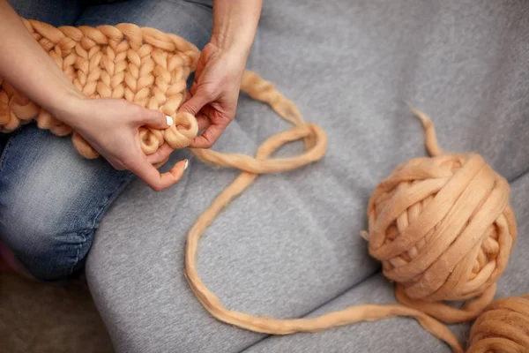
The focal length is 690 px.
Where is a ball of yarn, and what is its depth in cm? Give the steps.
Pixel: (442, 230)
Edge pixels: (424, 116), (450, 320)
Span in the image = √((450 − 424)² + (320 − 116)²) = 206 px
Actual span ≈ 26.0 cm
Depth = focal length × actual span ÷ span in the image = 690 × 26.0 ÷ 206 = 87.1 cm
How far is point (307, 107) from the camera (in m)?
1.017
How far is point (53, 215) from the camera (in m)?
0.890
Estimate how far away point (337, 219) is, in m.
0.968
